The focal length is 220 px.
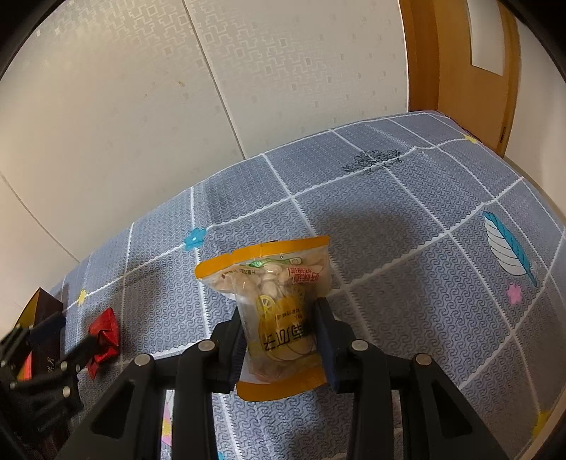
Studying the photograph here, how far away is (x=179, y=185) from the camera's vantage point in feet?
0.987

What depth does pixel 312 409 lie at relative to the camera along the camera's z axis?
3.99 inches

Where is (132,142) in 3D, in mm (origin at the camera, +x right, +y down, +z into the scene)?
(-205, -144, 221)

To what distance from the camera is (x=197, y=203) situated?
0.775 ft

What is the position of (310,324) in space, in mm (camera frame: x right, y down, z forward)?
(14, 38, 101)

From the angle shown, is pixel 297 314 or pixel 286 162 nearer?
pixel 297 314

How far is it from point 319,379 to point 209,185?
0.238 meters

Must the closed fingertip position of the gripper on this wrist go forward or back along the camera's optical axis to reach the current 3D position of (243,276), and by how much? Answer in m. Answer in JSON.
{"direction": "back", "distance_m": 0.032}

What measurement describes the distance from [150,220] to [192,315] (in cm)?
16.0

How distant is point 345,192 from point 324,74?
0.712ft

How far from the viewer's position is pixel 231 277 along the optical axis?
3.83 inches

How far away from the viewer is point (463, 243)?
134mm

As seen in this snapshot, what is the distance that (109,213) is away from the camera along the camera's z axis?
0.897ft

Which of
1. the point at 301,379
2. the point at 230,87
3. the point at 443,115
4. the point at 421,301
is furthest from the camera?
the point at 443,115

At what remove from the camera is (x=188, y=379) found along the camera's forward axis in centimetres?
5.8

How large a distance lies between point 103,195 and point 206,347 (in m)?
0.326

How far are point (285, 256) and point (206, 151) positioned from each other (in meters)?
0.253

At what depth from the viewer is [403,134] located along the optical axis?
0.234m

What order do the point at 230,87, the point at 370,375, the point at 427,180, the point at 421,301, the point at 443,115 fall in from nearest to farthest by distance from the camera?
the point at 370,375, the point at 421,301, the point at 427,180, the point at 230,87, the point at 443,115

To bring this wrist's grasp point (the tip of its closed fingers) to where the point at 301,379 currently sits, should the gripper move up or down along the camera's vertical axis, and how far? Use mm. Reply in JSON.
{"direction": "down", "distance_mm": 30}

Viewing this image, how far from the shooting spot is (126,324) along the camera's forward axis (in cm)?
16.3

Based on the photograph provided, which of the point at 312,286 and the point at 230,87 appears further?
the point at 230,87

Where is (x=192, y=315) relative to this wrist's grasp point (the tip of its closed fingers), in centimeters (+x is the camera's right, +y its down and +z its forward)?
(-7.1, 1.7, 2.7)

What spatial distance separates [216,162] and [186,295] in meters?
0.215

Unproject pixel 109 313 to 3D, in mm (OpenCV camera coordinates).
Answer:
(-174, 67, 161)

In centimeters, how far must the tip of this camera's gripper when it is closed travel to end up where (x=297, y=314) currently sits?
3.1

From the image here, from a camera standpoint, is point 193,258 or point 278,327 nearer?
point 278,327
